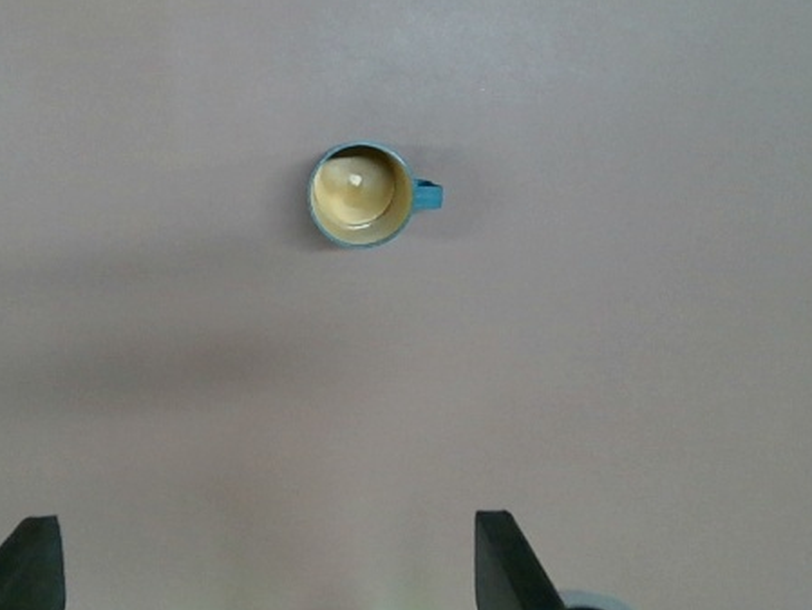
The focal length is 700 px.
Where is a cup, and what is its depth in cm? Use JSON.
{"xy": [366, 194], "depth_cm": 61.8}
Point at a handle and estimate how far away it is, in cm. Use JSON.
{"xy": [429, 194], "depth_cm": 59.5}
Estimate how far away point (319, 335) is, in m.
0.655
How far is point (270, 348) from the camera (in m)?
0.659
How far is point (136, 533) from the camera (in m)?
0.703
